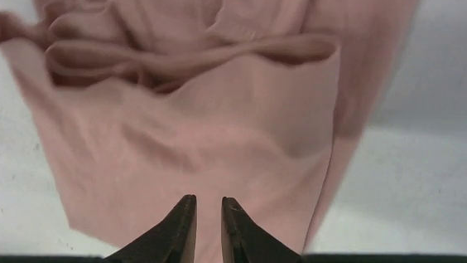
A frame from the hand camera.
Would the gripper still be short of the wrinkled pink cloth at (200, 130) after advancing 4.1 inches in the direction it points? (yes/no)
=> No.
